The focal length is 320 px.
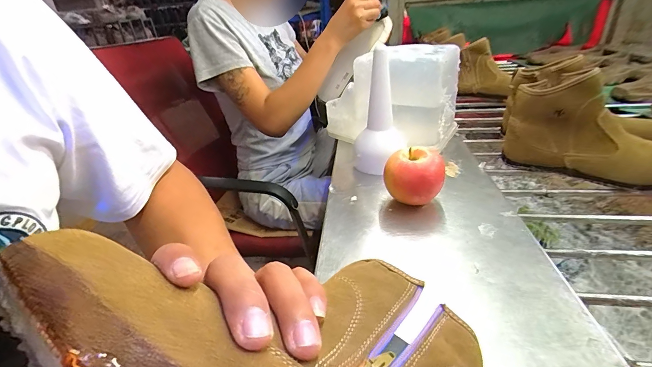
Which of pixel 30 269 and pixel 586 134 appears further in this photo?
pixel 586 134

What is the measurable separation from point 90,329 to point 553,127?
62.4 cm

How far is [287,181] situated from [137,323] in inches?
31.23

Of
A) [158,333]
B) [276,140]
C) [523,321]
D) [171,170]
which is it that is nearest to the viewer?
[158,333]

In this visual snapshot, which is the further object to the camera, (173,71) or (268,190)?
(173,71)

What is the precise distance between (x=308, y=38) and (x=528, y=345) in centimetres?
176.0

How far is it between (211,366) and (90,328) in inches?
1.87

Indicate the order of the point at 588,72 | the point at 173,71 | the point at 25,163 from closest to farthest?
the point at 25,163, the point at 588,72, the point at 173,71

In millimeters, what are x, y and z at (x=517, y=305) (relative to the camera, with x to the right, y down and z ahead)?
(169, 108, 279)

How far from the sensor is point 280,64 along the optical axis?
32.36 inches

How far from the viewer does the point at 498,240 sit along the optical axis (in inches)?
14.01

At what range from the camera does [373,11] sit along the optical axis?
0.675 meters

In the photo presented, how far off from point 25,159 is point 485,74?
1.029 m

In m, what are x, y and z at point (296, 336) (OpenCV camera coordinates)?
(-0.014, 0.071, 0.146)

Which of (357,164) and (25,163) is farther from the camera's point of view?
(357,164)

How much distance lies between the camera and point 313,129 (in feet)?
3.582

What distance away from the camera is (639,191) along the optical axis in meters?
0.469

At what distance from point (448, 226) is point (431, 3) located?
1502mm

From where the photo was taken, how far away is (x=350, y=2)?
649 millimetres

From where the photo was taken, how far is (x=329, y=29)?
709mm

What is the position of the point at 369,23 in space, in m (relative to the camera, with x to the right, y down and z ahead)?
(0.094, -0.344, 0.678)

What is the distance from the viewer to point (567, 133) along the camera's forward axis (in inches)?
19.74

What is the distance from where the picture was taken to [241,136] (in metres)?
0.875
